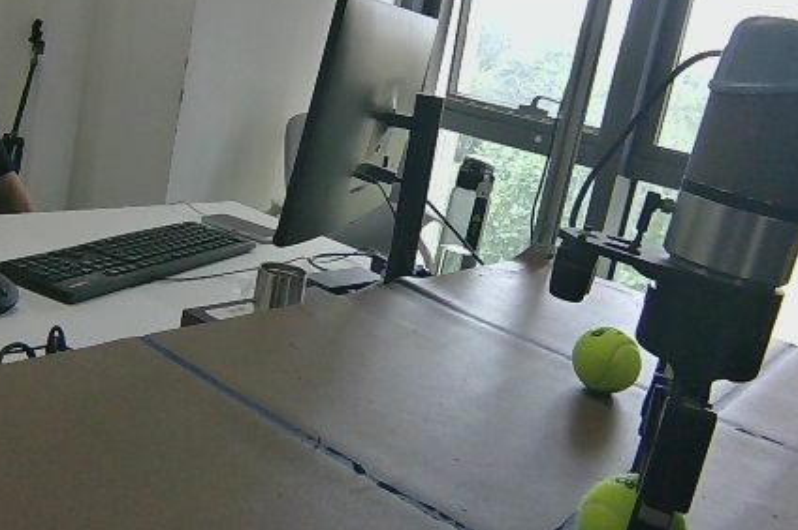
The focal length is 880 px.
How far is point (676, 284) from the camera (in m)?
0.507
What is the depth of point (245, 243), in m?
1.480
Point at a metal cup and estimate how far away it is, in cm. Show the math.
Pixel: (279, 279)
Endpoints: (255, 286), (303, 286)
Span in pixels = 303 − 255 = 48 px
Real span ≈ 5.6 cm
Depth = focal length × real span ÷ span in pixels = 880 × 5.6 ÷ 48 = 102.7 cm
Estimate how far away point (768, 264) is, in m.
0.493
